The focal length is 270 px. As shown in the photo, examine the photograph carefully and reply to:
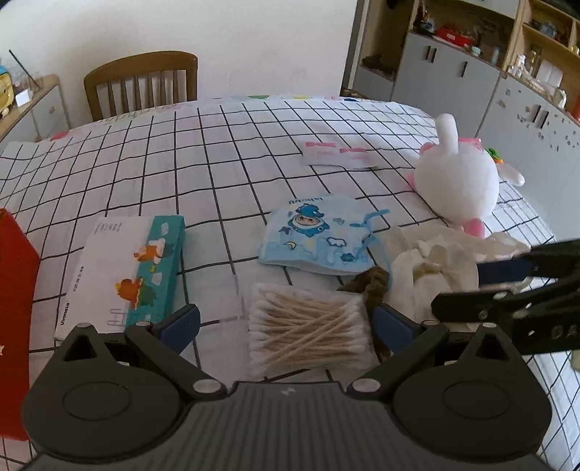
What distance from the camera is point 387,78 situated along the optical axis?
2203 millimetres

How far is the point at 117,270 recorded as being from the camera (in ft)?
0.533

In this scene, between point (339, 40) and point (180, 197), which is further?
point (339, 40)

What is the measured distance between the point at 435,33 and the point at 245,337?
2.656m

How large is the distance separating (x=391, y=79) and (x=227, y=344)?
9.193 ft

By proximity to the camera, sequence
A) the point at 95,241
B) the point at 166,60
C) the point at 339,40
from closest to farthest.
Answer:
the point at 95,241 → the point at 166,60 → the point at 339,40

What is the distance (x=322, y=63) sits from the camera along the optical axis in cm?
106.2

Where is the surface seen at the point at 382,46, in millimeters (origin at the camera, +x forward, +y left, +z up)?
(2255, -1030, 2110)

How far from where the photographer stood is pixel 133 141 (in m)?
0.315

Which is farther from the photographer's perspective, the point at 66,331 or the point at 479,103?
the point at 479,103

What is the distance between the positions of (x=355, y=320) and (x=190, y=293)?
0.114 m

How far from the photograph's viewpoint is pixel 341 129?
383 mm

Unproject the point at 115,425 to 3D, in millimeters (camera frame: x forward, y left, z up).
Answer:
(39, 36, -39)

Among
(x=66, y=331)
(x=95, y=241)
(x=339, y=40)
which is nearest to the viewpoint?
(x=66, y=331)

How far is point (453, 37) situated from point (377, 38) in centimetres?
108.4

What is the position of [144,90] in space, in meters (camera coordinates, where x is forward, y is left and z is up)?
(0.805, 0.539, 0.572)

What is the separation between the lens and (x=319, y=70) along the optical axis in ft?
3.550

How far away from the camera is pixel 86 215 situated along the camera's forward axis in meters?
0.222

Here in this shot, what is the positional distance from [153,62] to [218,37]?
0.930 feet

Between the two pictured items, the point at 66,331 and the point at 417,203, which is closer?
the point at 66,331

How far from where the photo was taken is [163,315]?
0.490 ft

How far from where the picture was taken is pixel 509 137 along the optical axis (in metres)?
1.310

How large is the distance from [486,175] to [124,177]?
0.394 metres
